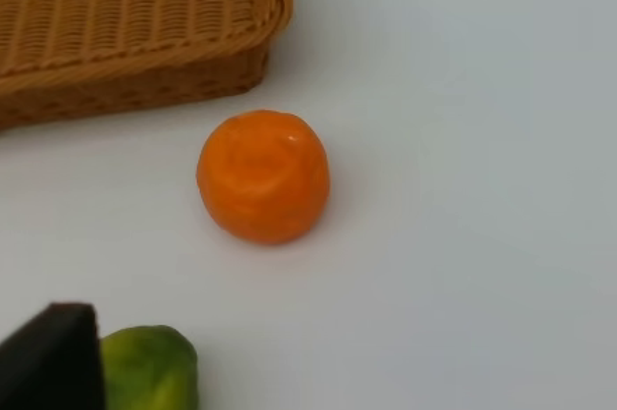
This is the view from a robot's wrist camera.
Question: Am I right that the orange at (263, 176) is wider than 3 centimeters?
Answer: yes

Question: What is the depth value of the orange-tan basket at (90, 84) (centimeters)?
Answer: It's about 51.0 centimeters away.

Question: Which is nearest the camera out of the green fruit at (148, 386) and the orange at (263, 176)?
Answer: The closer one is the green fruit.

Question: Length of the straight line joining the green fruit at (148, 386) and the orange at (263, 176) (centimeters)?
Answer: I'd say 12.3 centimeters.

